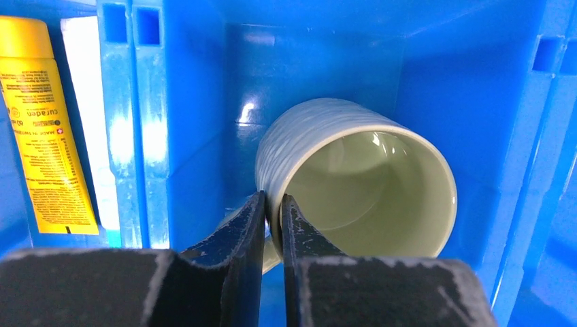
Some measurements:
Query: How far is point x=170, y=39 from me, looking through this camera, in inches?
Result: Estimated at 4.4 in.
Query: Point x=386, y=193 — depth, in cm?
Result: I'd say 19.5 cm.
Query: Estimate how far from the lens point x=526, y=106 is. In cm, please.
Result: That's 11.3 cm.
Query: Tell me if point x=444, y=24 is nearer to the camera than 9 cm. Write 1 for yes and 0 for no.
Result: 0
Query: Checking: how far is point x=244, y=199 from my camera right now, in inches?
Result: That's 9.0 in.
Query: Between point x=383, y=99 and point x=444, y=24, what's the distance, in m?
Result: The distance is about 0.063 m.
